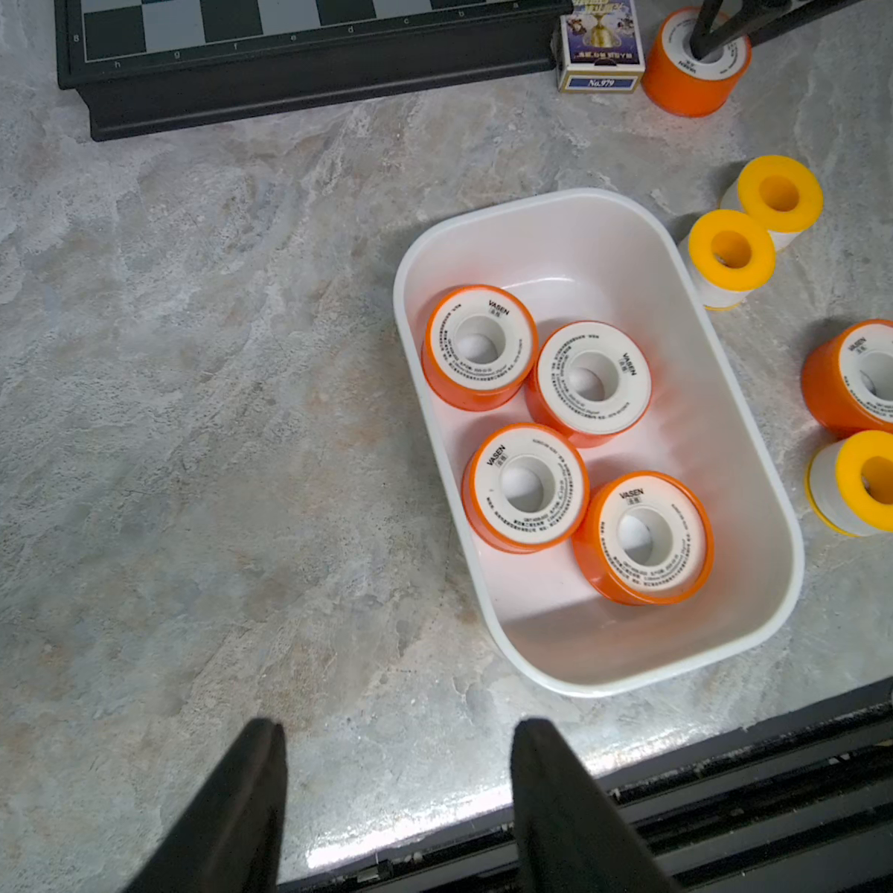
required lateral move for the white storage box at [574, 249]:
right
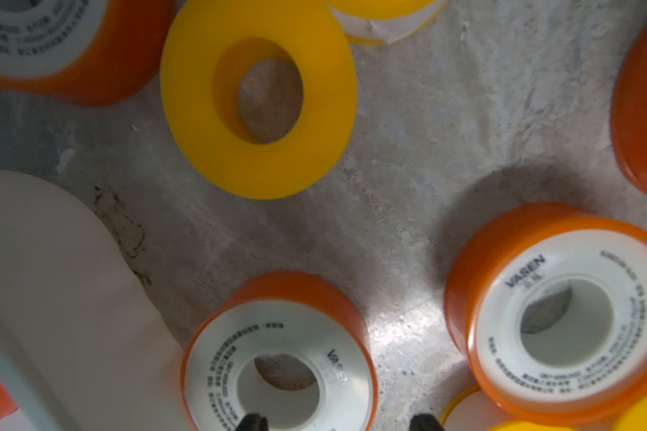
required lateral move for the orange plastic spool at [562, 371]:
right
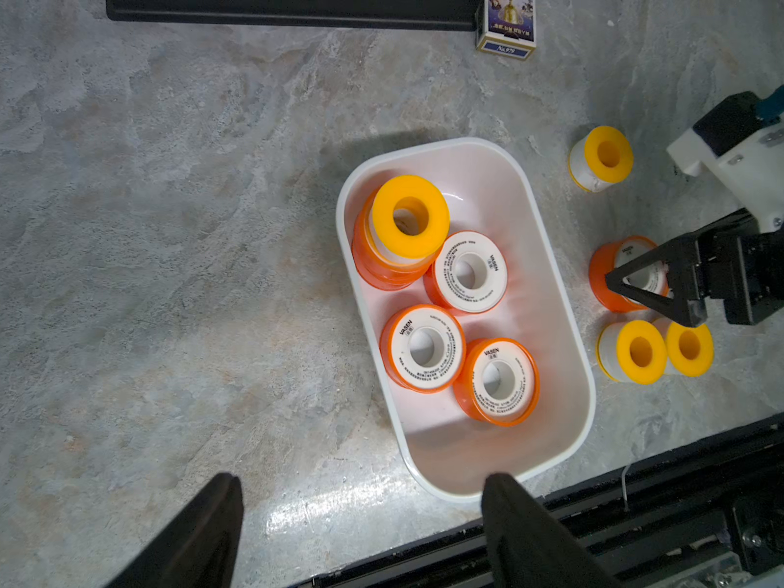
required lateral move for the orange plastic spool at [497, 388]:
right
